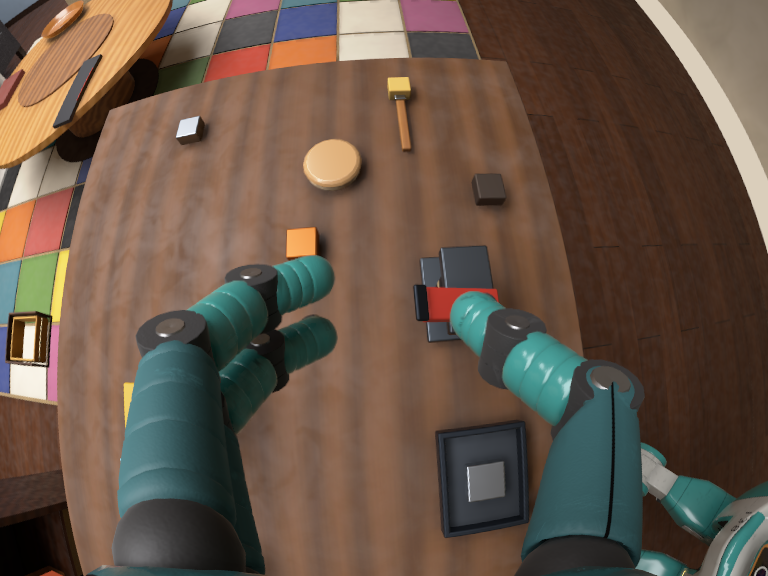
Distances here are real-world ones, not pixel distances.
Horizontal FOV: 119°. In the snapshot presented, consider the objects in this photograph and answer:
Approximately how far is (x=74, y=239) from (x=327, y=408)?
393 mm

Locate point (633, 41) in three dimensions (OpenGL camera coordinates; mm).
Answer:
(1618, 1599, -1622)

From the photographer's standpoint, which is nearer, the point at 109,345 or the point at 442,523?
the point at 442,523

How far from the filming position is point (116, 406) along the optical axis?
1.014 feet

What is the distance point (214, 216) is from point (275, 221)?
0.237ft

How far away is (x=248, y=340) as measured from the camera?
0.301 ft

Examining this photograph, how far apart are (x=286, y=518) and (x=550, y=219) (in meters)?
0.402

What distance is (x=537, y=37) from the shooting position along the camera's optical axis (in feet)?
5.090

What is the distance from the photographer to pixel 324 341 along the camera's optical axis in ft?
0.406

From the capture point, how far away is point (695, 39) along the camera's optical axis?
5.451 ft

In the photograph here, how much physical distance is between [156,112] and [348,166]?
31.0cm

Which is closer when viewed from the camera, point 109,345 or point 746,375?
point 109,345

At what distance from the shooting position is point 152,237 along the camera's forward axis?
0.357 metres

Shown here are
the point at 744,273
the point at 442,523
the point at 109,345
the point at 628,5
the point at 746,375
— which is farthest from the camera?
the point at 628,5

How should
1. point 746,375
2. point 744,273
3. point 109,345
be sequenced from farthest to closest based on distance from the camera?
point 744,273
point 746,375
point 109,345

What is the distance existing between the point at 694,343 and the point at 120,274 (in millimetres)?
1800

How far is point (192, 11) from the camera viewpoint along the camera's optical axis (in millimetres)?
1596

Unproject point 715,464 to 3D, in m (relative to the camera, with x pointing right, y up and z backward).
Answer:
(1.439, -0.766, -1.004)

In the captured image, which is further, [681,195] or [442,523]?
[681,195]

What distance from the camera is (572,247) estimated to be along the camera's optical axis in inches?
48.69

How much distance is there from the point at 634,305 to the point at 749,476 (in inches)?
46.57

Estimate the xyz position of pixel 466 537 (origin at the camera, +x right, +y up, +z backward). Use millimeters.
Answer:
(77, -233, -284)

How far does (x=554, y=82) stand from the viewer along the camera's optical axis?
1.457m
